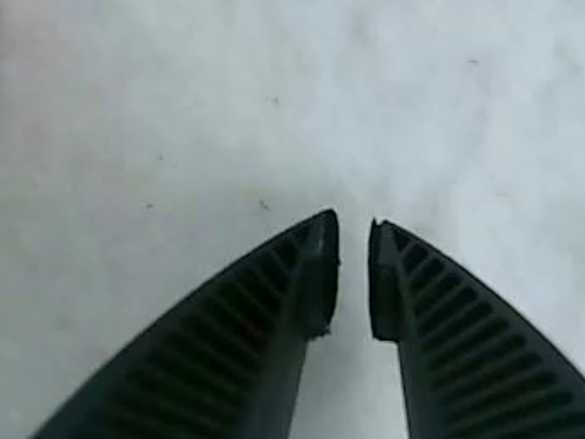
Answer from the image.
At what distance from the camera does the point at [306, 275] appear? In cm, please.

It's about 12.4 centimetres away.

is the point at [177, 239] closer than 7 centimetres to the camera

No.

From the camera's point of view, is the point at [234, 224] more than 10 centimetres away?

Yes.

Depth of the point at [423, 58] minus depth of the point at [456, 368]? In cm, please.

Looks like 7.2 centimetres.

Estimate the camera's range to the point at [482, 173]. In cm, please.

Somewhere near 17.2 centimetres.

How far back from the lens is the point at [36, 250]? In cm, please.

Maybe 18.2 centimetres.

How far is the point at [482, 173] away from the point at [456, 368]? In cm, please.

Just about 8.0 centimetres.

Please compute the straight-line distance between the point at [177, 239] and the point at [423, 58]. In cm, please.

roughly 7.0 centimetres

